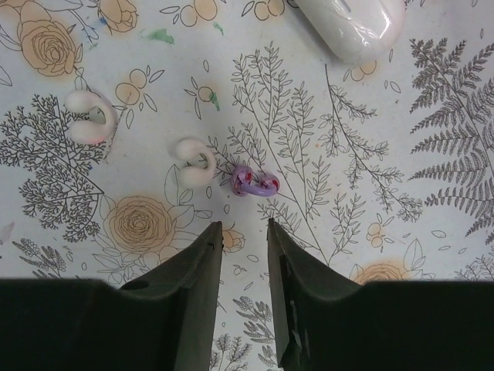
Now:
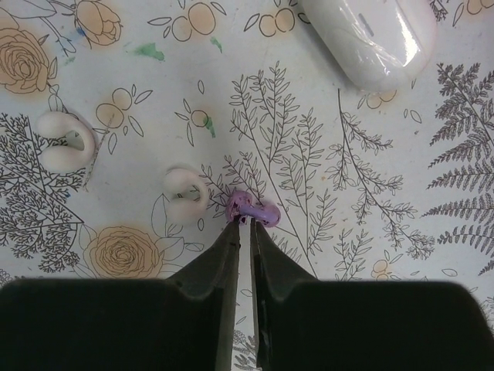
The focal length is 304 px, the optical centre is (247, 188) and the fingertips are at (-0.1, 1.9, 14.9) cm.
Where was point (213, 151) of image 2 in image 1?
[218, 123]
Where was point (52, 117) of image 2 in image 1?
[78, 95]
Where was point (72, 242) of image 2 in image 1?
[94, 212]
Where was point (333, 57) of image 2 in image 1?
[318, 34]
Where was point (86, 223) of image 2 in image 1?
[106, 194]
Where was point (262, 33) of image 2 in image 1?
[257, 18]
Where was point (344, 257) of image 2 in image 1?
[340, 221]
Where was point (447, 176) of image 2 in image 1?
[428, 141]
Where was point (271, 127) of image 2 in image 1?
[268, 100]
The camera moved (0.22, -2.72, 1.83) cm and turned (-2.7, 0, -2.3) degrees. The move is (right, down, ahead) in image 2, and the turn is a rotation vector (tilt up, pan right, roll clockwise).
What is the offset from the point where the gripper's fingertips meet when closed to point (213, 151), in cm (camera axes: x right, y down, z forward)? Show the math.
In image 1: (218, 123)
Lens distortion: small
With the camera's turn undone = (218, 123) rotated by (2.7, 0, 2.3) degrees = (221, 107)
Shift in y = 107 − 151 = -44 px
Pixels from centre = 107 − 188 = -81 px
Depth = (focal length × move down − pixels from centre × move ahead) ÷ shift = (304 × (-2.72) − (-81) × 1.83) ÷ (-44) = (-826.88 − (-148.23)) ÷ (-44) = -678.65 ÷ (-44) = 15.4 cm
Right of the camera = (x − centre x) × depth ÷ focal length = (213 − 247) × 15.4 ÷ 304 = -1.7 cm
Down from the camera = (y − centre y) × depth ÷ focal length = (151 − 188) × 15.4 ÷ 304 = -1.9 cm
From the fingertips = (right, down, depth) − fingertips = (-1.7, -1.9, 15.4) − (-0.1, 1.9, 14.9) = (-1.6, -3.8, 0.5) cm
Would the fingertips close on that exact spot? no
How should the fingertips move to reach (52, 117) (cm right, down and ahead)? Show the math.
In image 1: (78, 95)
Lens distortion: small
With the camera's turn undone = (78, 95) rotated by (2.7, 0, 2.3) degrees = (79, 72)
Shift in y = 72 − 117 = -45 px
Pixels from centre = 72 − 188 = -116 px
Depth = (focal length × move down − pixels from centre × move ahead) ÷ shift = (304 × (-2.72) − (-116) × 1.83) ÷ (-45) = (-826.88 − (-212.28)) ÷ (-45) = -614.6 ÷ (-45) = 13.7 cm
Right of the camera = (x − centre x) × depth ÷ focal length = (52 − 247) × 13.7 ÷ 304 = -8.8 cm
Down from the camera = (y − centre y) × depth ÷ focal length = (117 − 188) × 13.7 ÷ 304 = -3.2 cm
From the fingertips = (right, down, depth) − fingertips = (-8.8, -3.2, 13.7) − (-0.1, 1.9, 14.9) = (-8.7, -5.1, -1.2) cm
Would the fingertips close on that exact spot? no
